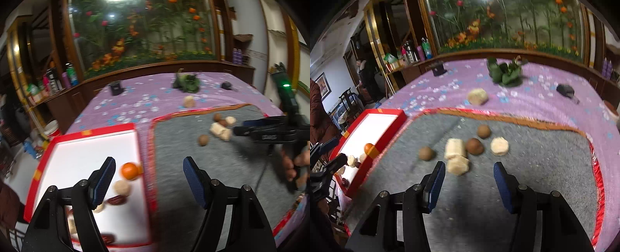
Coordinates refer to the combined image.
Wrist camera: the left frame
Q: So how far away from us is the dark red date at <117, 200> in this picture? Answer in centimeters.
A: Roughly 15.5 cm.
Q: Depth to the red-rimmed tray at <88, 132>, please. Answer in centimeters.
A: The depth is 29.3 cm.
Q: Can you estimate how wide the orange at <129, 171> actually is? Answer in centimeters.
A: Probably around 3.0 cm.
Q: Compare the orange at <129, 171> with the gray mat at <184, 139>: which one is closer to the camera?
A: Looks like the orange.
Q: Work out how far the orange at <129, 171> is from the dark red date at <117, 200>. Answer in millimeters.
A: Roughly 53 mm in a straight line.
